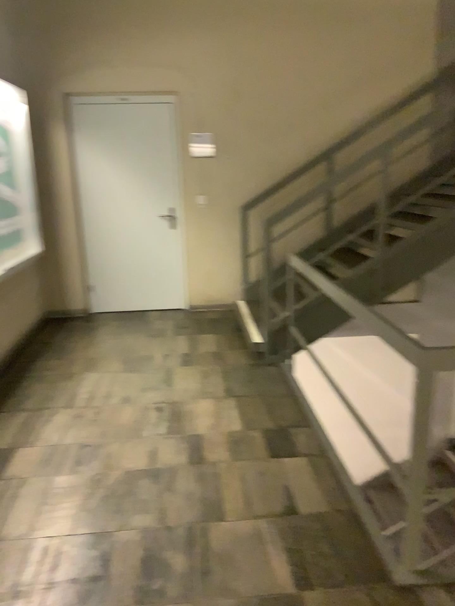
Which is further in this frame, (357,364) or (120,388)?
(120,388)

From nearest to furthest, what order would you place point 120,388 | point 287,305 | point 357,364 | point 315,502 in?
point 315,502
point 357,364
point 120,388
point 287,305

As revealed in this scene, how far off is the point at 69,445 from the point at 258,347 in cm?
182

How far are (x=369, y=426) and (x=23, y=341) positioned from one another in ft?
10.1

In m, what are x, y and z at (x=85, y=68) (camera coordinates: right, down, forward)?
(-1.34, -2.16, 4.79)

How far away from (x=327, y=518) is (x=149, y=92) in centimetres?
408

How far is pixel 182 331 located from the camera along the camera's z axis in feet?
15.7

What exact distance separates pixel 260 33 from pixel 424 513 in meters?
4.48

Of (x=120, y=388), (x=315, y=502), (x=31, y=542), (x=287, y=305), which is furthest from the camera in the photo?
(x=287, y=305)

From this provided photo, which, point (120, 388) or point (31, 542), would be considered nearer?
point (31, 542)

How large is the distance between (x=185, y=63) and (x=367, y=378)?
3639mm

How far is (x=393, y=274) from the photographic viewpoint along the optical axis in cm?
381

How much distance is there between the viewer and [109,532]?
2143 millimetres

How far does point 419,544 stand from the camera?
6.19 feet

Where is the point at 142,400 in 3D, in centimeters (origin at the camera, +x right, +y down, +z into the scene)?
(-57, 70, 339)

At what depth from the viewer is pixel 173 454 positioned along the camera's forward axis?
2732 millimetres

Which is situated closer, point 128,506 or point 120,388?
point 128,506

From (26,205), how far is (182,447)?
2547mm

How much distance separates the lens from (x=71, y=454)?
9.01 ft

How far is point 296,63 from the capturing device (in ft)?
16.1

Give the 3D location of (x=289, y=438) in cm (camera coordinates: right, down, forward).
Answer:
(35, 80, 287)

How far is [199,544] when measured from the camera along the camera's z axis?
6.77 feet

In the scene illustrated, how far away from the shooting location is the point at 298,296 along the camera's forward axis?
470 centimetres
